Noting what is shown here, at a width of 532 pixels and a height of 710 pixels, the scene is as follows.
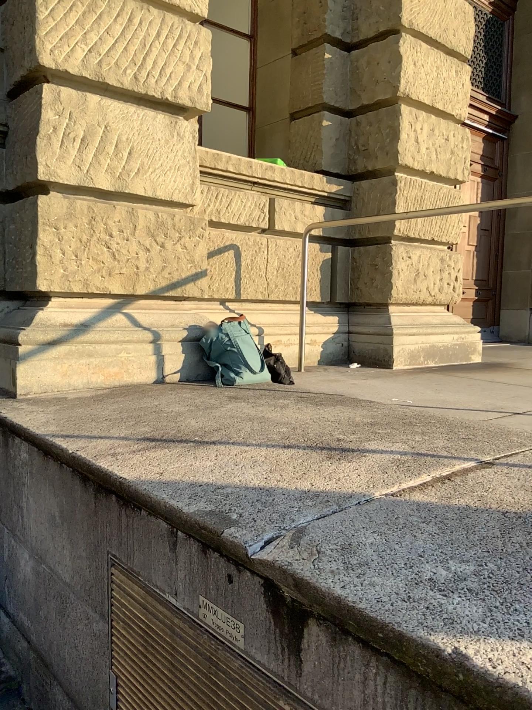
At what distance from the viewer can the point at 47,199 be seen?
2723 mm

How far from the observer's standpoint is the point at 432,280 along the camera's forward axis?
15.6ft

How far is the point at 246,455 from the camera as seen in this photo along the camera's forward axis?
5.48 feet

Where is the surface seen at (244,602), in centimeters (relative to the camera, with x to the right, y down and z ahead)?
(-5, 58, 133)

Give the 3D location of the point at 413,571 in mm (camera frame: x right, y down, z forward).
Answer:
(248, 375, 985)

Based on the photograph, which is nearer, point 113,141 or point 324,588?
point 324,588

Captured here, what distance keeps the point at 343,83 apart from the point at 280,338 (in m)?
2.08

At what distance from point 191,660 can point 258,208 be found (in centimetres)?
319

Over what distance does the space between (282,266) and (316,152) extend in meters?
1.07

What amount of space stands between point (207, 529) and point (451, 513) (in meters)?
0.51

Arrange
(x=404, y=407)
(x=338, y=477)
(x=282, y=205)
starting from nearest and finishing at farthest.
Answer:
(x=338, y=477) → (x=404, y=407) → (x=282, y=205)

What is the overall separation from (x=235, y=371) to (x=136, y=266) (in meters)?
0.75

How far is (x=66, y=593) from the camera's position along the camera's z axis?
2189 millimetres

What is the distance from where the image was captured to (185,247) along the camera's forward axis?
3.26m

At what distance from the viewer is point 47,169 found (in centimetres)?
272

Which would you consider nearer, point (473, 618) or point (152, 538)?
point (473, 618)

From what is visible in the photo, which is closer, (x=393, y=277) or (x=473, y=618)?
(x=473, y=618)

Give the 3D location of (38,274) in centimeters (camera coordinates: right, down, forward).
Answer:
(-106, -34, 276)

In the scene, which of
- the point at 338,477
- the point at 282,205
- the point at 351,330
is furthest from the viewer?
the point at 351,330

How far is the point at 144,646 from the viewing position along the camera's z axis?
1729 mm

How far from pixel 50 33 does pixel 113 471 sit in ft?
7.01

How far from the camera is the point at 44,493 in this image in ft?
7.66

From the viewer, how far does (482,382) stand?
3416 mm
